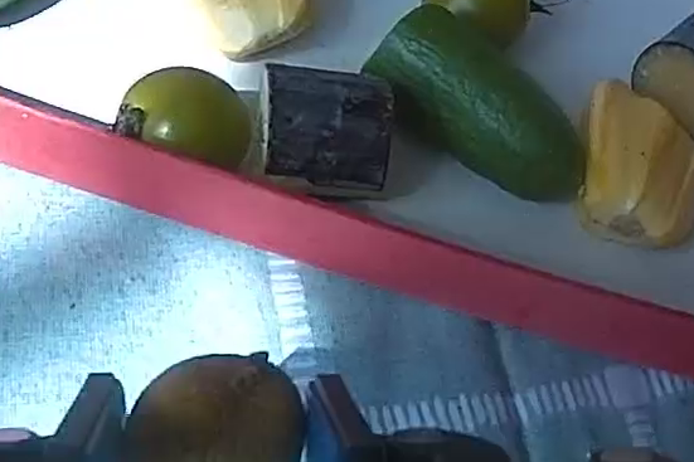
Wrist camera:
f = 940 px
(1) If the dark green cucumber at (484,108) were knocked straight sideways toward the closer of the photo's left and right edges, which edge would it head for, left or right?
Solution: right
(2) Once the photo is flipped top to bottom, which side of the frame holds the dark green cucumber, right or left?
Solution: right
